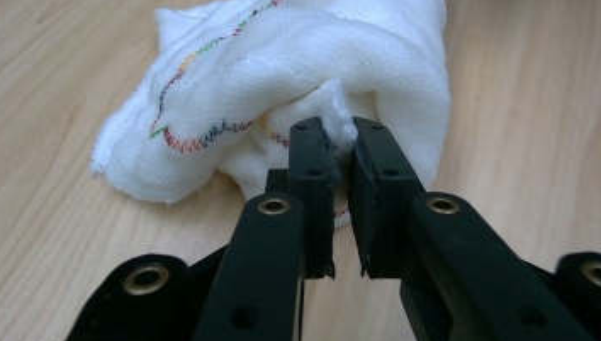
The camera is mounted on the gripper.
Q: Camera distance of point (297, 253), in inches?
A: 2.5 inches from the camera.
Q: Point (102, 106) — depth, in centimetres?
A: It's about 18.1 centimetres away.
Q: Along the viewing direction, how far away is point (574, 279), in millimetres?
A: Somewhere near 58 millimetres.
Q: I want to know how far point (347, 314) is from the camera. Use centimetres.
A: Somewhere near 13.1 centimetres.
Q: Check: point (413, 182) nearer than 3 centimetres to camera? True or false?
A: False
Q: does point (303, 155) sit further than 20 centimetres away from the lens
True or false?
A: False
